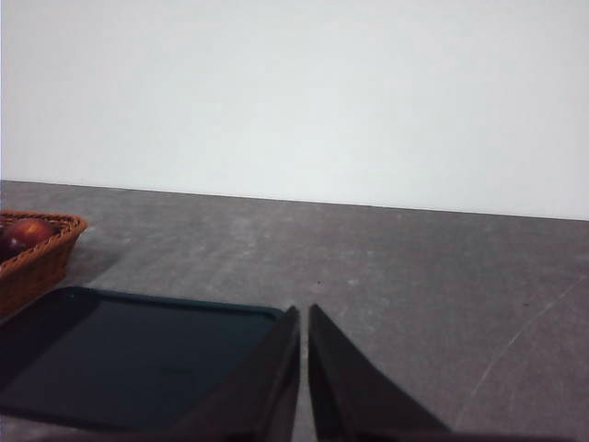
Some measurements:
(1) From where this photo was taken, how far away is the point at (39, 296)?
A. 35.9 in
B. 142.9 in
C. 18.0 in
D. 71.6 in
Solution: C
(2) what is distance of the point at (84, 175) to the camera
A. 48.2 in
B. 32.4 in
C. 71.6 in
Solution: B
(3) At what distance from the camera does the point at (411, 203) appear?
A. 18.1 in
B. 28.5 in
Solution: B
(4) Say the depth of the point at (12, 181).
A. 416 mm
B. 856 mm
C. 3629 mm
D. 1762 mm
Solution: B
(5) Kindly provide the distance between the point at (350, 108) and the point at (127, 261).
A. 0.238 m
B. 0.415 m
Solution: B
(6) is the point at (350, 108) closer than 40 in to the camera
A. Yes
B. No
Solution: A
